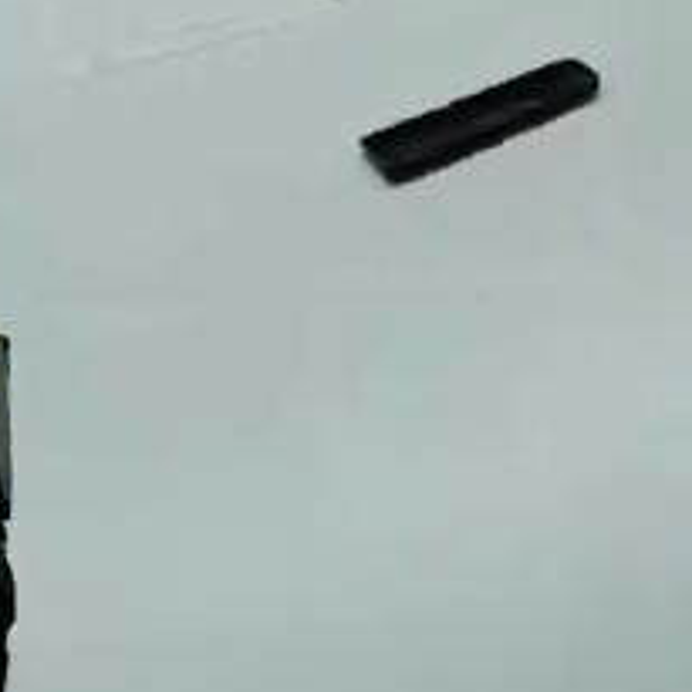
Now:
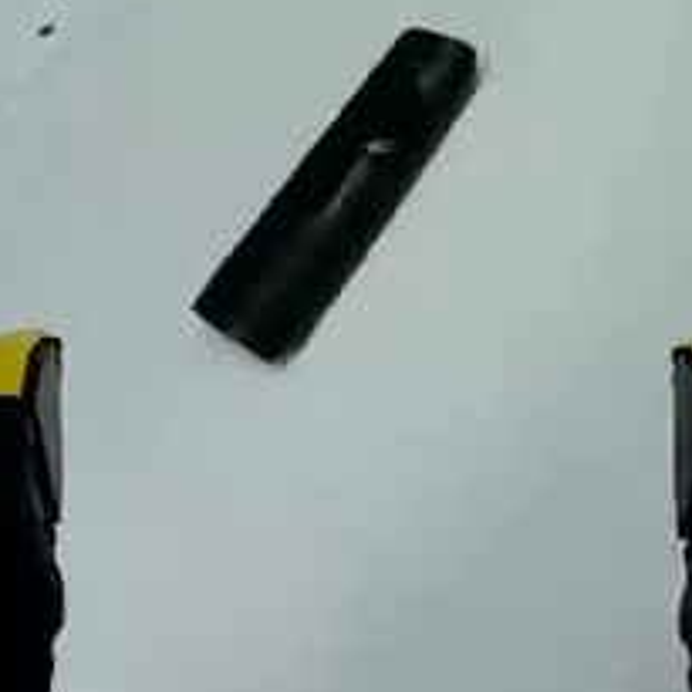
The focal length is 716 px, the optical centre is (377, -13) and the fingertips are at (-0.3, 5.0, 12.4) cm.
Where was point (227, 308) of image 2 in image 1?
[380, 148]
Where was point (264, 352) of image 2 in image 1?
[394, 177]
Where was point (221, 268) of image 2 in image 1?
[385, 129]
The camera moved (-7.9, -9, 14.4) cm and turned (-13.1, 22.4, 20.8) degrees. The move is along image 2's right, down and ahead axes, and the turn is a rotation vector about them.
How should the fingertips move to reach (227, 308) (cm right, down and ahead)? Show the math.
Same point in image 1: (380, 148)
Lens distortion: too large to triangulate
Estimated depth ≈ 22.9 cm
Right of the camera ≈ -5.2 cm
Down from the camera ≈ 11.2 cm
From the fingertips = (right, down, depth) − fingertips = (-5.2, 11.2, 22.9) − (-0.3, 5.0, 12.4) = (-4.9, 6.2, 10.5) cm
Is that point where the fingertips would close? no
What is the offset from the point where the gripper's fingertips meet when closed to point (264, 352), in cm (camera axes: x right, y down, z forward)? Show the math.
Same point in image 1: (394, 177)
Lens distortion: too large to triangulate
Estimated depth ≈ 21.7 cm
Right of the camera ≈ -3.8 cm
Down from the camera ≈ 12.3 cm
From the fingertips = (right, down, depth) − fingertips = (-3.8, 12.3, 21.7) − (-0.3, 5.0, 12.4) = (-3.5, 7.3, 9.3) cm
Is that point where the fingertips would close? no
